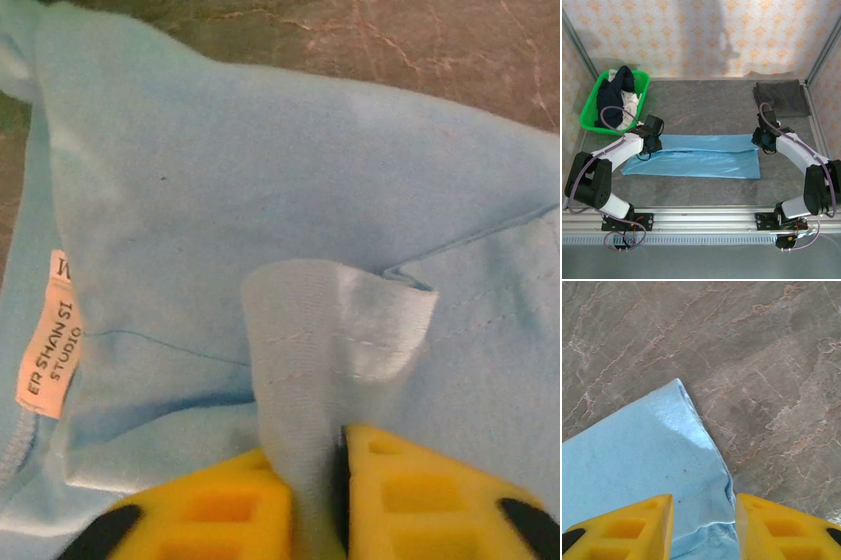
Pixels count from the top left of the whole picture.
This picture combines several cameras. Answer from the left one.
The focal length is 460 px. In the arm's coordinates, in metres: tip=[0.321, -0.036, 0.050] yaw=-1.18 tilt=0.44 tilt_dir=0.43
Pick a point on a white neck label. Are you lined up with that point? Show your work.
White neck label: pixel (49, 350)
Where the gripper would land: (320, 450)
Error right in the image ≈ -0.078 m
Error up in the image ≈ 0.015 m
Image right, in the arm's axes = (cos(yaw), sin(yaw)) = (cos(-1.18), sin(-1.18)) = (0.381, -0.925)
Image up, in the arm's axes = (-sin(yaw), cos(yaw)) = (0.925, 0.381)
Move = error right · image right + error up · image up = -0.078 · (0.381, -0.925) + 0.015 · (0.925, 0.381) = (-0.016, 0.078) m
Target = tip + move = (0.321, -0.036) + (-0.016, 0.078) = (0.305, 0.042) m
Distance to move = √((-0.016)² + 0.078²) = 0.080 m
Lined up (within 0.02 m)? 0.080 ≥ 0.02, so no
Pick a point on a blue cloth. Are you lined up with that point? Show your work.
Blue cloth: pixel (331, 327)
Where the gripper would land: (320, 450)
Error right in the image ≈ 0.003 m
Error up in the image ≈ 0.024 m
Image right, in the arm's axes = (cos(yaw), sin(yaw)) = (cos(-1.18), sin(-1.18)) = (0.381, -0.925)
Image up, in the arm's axes = (-sin(yaw), cos(yaw)) = (0.925, 0.381)
Move = error right · image right + error up · image up = 0.003 · (0.381, -0.925) + 0.024 · (0.925, 0.381) = (0.023, 0.006) m
Target = tip + move = (0.321, -0.036) + (0.023, 0.006) = (0.344, -0.030) m
Distance to move = √(0.023² + 0.006²) = 0.024 m
Lined up (within 0.02 m)? 0.024 ≥ 0.02, so no
